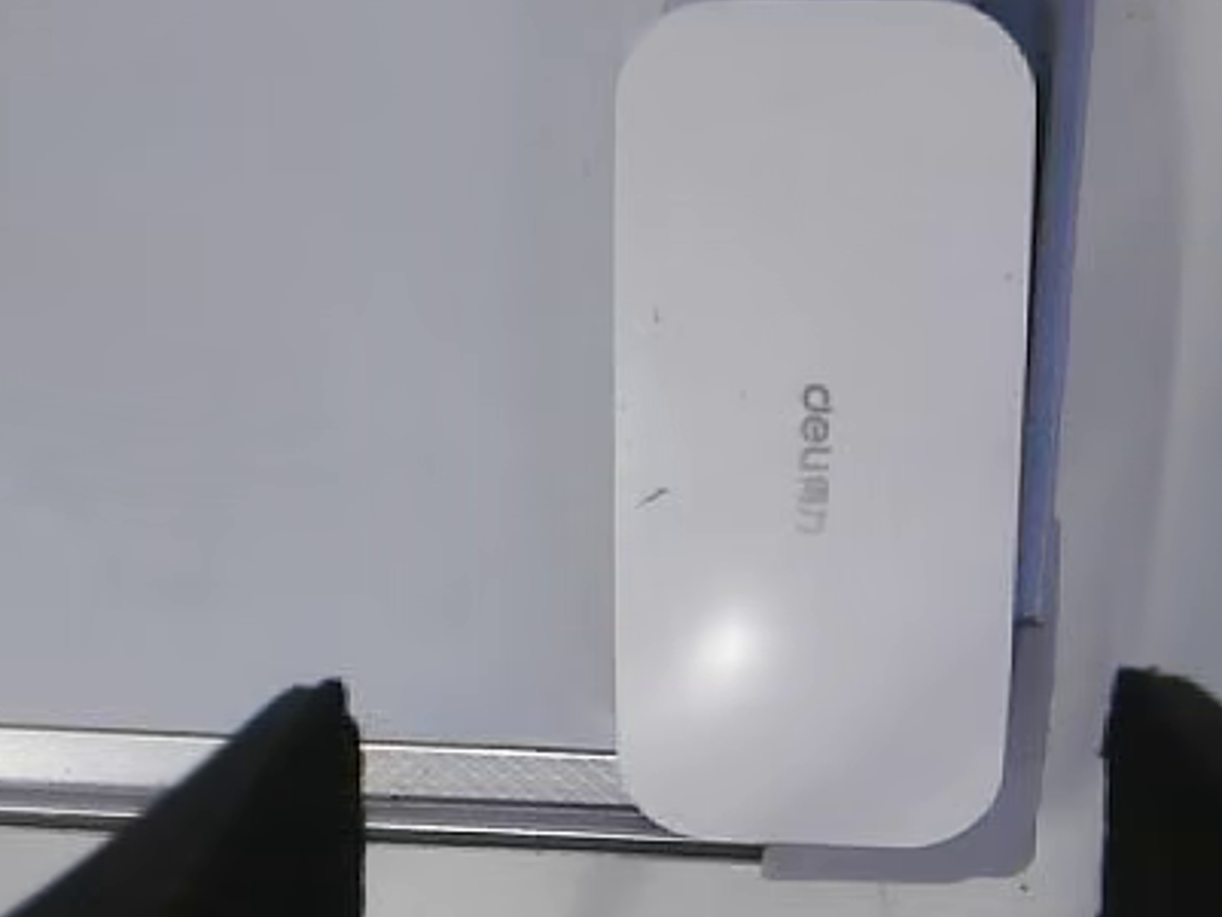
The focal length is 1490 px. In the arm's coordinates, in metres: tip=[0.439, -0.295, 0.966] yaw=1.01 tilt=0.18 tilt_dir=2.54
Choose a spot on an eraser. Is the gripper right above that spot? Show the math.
Eraser: pixel (818, 424)
Where the gripper would land: (705, 459)
Gap right in the picture ≈ 0.017 m
Gap up in the picture ≈ 0.005 m
Picture right, in the arm's axes = (cos(yaw), sin(yaw)) = (cos(1.01), sin(1.01)) = (0.532, 0.847)
Picture up, in the arm's axes = (-sin(yaw), cos(yaw)) = (-0.847, 0.532)
Move = gap right * picture right + gap up * picture up = 0.017 * (0.532, 0.847) + 0.005 * (-0.847, 0.532) = (0.005, 0.017) m
Goal = tip + move = (0.439, -0.295) + (0.005, 0.017) = (0.444, -0.278) m
Distance to move = sqrt(0.005^2 + 0.017^2) = 0.018 m
Lined up (within 0.02 m)? 0.018 < 0.02, so yes
